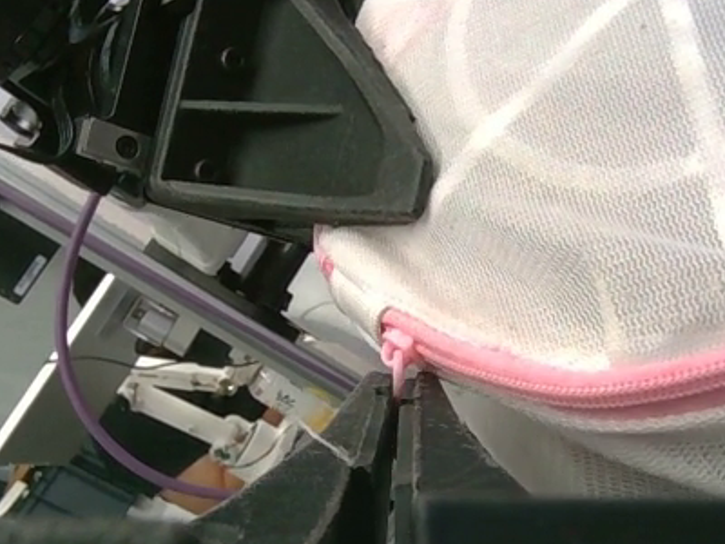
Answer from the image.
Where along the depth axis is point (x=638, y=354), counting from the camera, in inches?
4.5
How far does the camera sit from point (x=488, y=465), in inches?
3.7
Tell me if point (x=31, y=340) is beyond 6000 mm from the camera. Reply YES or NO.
NO
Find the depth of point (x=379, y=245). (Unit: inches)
6.2
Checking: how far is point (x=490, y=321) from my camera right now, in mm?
133
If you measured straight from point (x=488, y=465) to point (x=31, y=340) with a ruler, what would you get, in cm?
438.0
